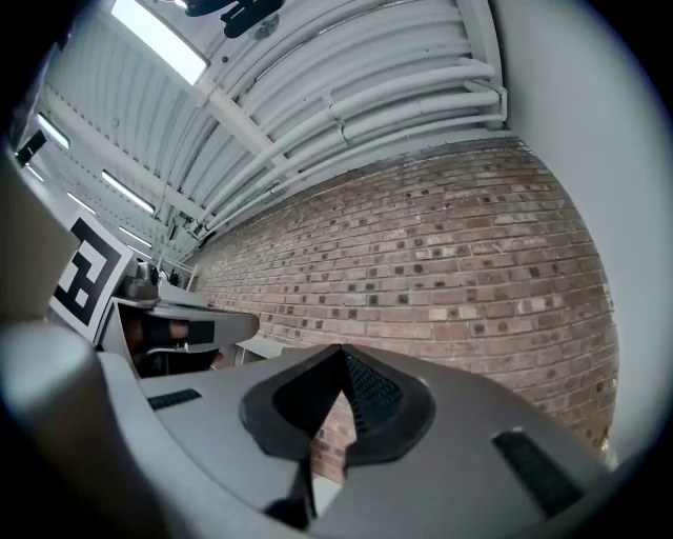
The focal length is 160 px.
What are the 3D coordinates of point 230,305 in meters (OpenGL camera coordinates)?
(-0.920, -0.305, -1.149)

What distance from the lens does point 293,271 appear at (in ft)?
3.013

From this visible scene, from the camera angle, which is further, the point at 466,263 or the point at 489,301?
the point at 466,263

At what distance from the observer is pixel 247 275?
118.0cm

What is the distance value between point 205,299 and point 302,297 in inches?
47.68

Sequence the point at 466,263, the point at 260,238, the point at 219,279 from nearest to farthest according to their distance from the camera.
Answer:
the point at 466,263 < the point at 260,238 < the point at 219,279

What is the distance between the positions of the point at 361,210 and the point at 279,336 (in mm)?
821

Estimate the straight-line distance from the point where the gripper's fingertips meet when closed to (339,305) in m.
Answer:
0.589

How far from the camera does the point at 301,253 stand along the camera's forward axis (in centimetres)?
95.3

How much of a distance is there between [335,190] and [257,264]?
824 mm

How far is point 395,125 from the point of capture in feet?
2.488

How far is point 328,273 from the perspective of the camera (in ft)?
2.578

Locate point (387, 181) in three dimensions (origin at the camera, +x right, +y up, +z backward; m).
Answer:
(0.270, 0.519, -0.862)

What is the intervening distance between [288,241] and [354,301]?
0.678 meters

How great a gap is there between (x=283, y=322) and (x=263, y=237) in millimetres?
844

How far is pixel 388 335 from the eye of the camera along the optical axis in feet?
1.773

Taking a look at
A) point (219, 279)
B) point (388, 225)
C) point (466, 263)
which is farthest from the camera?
point (219, 279)

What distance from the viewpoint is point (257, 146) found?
1084mm

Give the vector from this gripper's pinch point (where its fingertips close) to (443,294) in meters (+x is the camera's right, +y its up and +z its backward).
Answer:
(0.364, -0.036, -0.399)

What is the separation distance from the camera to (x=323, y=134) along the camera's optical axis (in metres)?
1.072

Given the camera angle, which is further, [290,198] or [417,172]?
[290,198]

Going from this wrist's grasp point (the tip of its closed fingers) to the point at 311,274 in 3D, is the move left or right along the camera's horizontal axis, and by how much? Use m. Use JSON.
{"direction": "left", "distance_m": 0.154}

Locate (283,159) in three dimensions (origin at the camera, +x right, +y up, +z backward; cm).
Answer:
(-55.1, 102.9, -128.1)

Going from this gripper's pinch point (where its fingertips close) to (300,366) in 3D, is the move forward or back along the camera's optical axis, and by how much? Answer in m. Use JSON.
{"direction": "back", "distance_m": 0.032}

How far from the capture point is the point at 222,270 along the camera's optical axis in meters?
1.538

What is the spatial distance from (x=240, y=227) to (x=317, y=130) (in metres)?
1.504

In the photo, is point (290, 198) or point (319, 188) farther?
point (290, 198)
